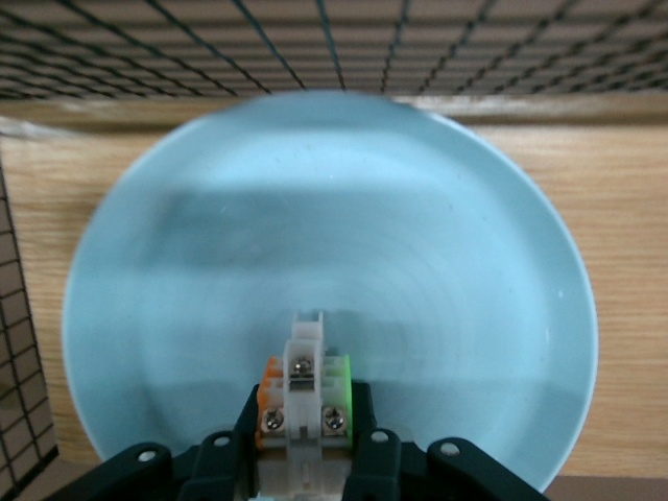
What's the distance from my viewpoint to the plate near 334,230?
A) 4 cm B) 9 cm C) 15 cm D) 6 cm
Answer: C)
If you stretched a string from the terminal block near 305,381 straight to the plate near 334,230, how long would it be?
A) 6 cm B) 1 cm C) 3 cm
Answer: A)
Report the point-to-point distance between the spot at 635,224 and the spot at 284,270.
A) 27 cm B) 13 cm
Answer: B)
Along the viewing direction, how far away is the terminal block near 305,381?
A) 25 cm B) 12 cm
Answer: B)
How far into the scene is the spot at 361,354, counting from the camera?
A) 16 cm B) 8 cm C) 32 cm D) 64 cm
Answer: A)
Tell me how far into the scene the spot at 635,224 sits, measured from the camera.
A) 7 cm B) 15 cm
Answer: B)
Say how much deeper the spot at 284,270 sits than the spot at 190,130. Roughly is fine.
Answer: 3 cm
